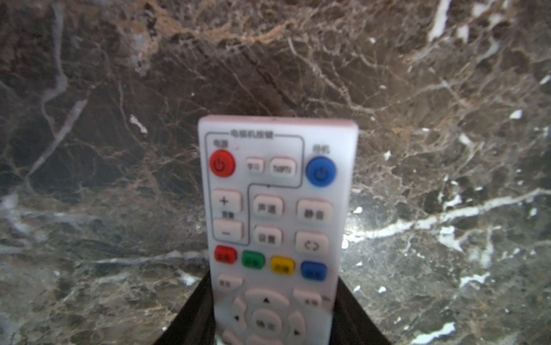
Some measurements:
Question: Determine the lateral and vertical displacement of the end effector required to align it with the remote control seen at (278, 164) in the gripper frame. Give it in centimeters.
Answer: right: 0.3 / up: 6.2

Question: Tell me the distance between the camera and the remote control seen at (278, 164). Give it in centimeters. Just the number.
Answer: 5.8

